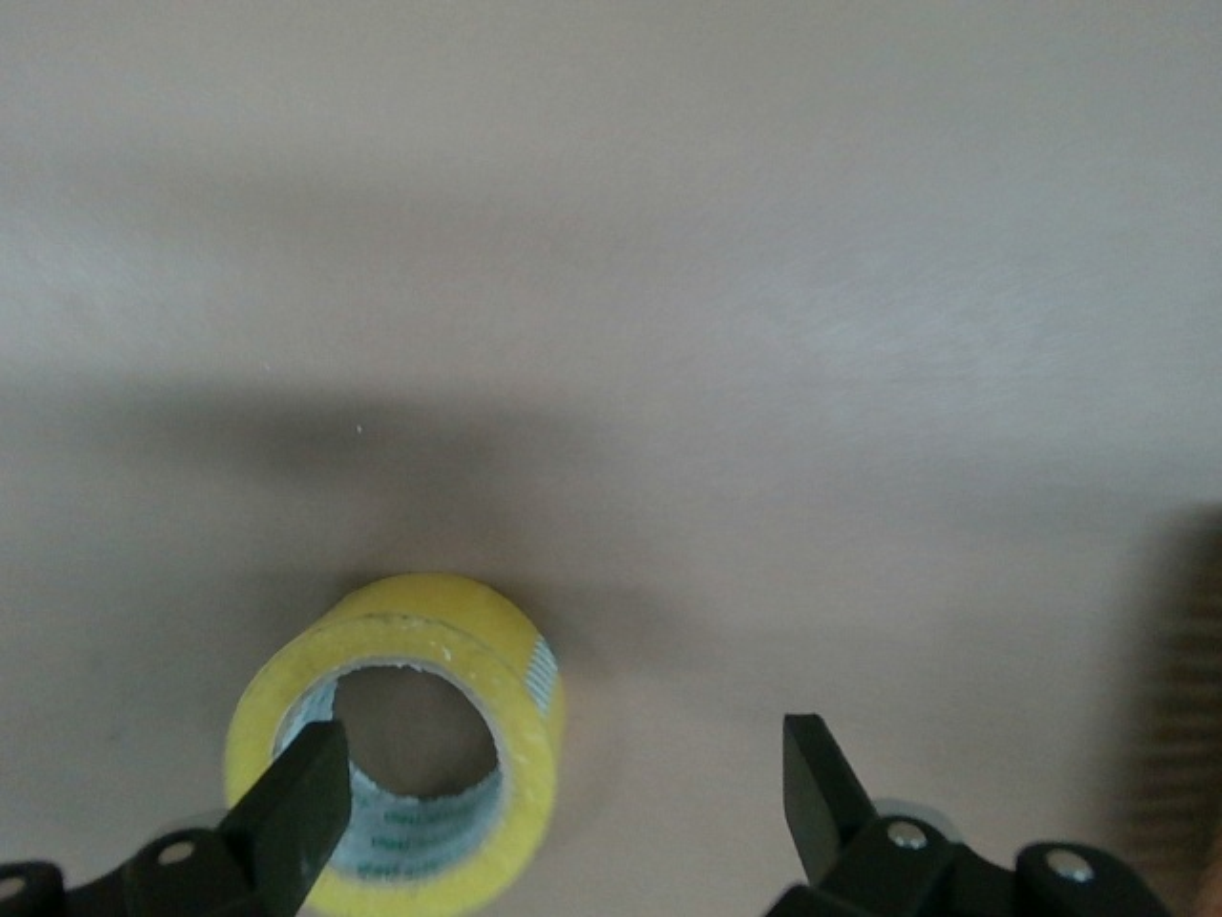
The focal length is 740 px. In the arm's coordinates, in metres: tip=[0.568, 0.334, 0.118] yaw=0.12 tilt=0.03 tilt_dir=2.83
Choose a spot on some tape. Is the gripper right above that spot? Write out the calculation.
Tape: pixel (430, 858)
Going straight down, the gripper lands at: (592, 592)
Error right in the picture ~ -0.054 m
Error up in the picture ~ -0.081 m
Picture right, in the arm's axes = (cos(yaw), sin(yaw)) = (cos(0.12), sin(0.12)) = (0.993, 0.120)
Picture up, in the arm's axes = (-sin(yaw), cos(yaw)) = (-0.120, 0.993)
Move = error right * picture right + error up * picture up = -0.054 * (0.993, 0.120) + (-0.081) * (-0.120, 0.993) = (-0.044, -0.087) m
Goal = tip + move = (0.568, 0.334) + (-0.044, -0.087) = (0.524, 0.247) m
Distance to move = sqrt((-0.044)**2 + (-0.087)**2) = 0.097 m
Lined up (within 0.02 m)? 0.097 >= 0.02, so no
